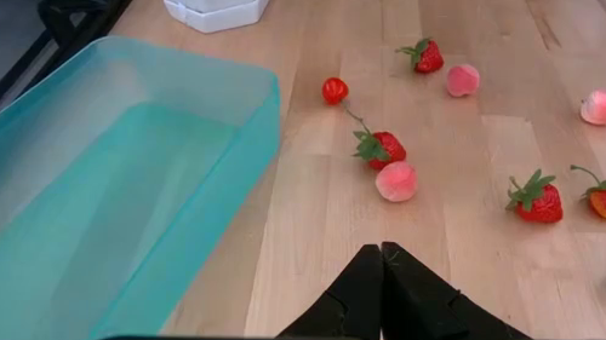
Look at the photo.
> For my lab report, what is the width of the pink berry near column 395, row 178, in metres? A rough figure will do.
about 0.03 metres
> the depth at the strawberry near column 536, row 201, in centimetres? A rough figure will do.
about 29 centimetres
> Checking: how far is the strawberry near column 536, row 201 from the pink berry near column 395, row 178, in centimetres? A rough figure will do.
about 11 centimetres
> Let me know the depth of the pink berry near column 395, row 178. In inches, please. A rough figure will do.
about 12 inches
